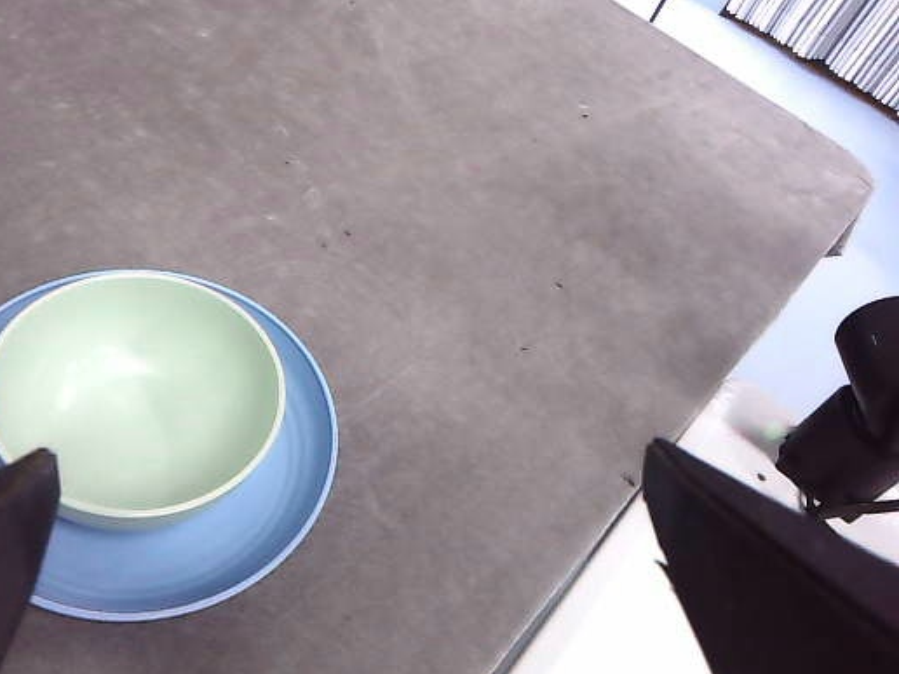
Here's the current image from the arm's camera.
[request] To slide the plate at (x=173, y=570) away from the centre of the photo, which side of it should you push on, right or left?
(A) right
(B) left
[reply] A
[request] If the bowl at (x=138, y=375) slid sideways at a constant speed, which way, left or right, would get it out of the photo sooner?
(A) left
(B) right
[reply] A
